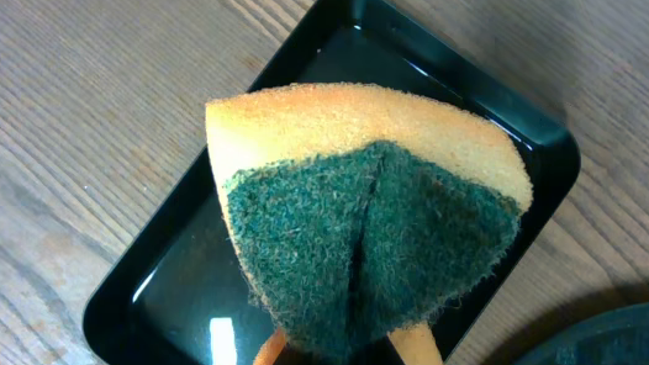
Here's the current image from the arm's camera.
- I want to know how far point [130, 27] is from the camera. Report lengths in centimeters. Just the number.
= 29.2
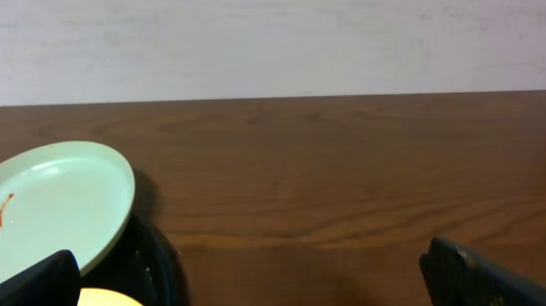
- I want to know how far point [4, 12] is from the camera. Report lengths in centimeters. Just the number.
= 50.9
